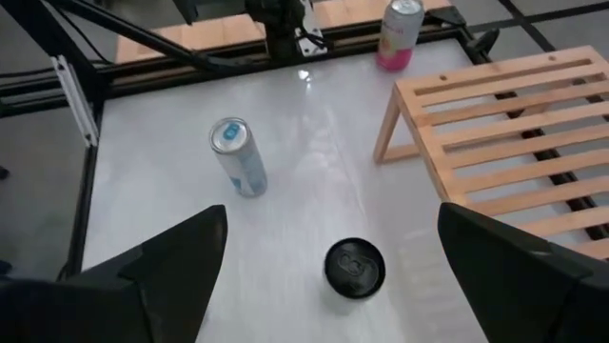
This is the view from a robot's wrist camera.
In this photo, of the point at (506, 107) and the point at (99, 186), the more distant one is the point at (99, 186).
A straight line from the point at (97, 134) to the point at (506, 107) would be 63 cm long.
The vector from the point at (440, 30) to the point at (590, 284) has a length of 68 cm.
